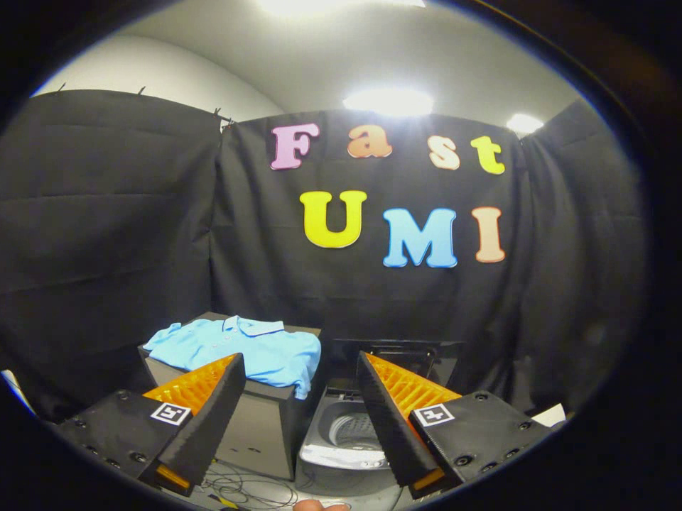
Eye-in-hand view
viewer distance to the light blue short-sleeved polo shirt (mm) = 417
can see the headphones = N
the spot at x=361, y=143 to the black cloth wall @ x=116, y=248 straight line (mm) = 1269
distance between the spot at x=390, y=207 and the spot at x=391, y=279 (mm) = 381
